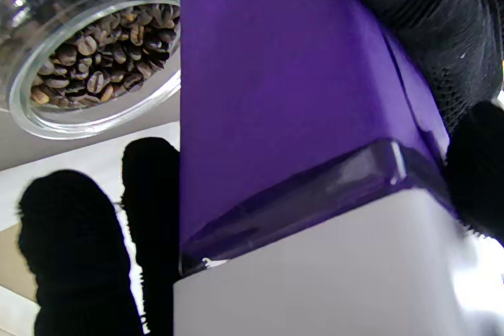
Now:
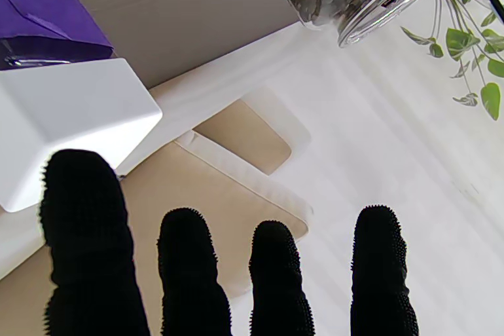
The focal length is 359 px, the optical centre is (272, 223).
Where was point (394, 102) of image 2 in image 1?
hidden
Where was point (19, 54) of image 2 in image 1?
moved
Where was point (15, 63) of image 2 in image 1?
moved
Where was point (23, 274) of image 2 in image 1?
out of view
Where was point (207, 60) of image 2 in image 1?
out of view
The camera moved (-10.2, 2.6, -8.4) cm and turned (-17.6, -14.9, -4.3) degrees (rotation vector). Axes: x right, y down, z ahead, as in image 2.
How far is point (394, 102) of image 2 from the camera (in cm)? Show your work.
Same point in image 1: hidden, so can't triangulate
Estimated depth: about 65.1 cm
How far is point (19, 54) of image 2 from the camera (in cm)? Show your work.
Same point in image 1: it moved, so can't triangulate
Estimated depth: about 12.4 cm
